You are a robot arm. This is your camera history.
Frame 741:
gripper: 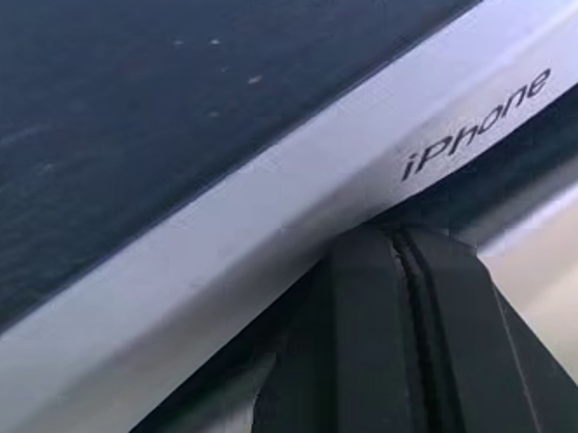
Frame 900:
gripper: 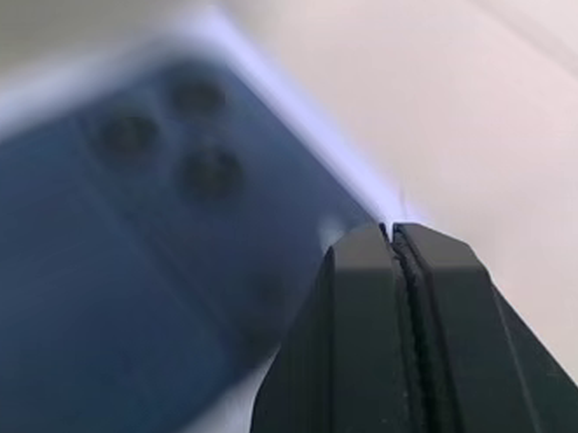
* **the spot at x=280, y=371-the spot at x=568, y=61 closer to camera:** spot at x=280, y=371
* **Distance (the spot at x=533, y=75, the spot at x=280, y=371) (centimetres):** 21
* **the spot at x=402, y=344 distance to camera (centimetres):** 7
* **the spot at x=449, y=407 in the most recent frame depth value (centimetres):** 6
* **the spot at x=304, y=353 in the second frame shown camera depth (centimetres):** 7
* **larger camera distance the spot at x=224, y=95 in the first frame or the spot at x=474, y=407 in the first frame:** spot at x=224, y=95 in the first frame
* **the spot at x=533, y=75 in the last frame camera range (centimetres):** 25
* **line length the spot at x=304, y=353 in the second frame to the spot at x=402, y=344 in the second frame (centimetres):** 1
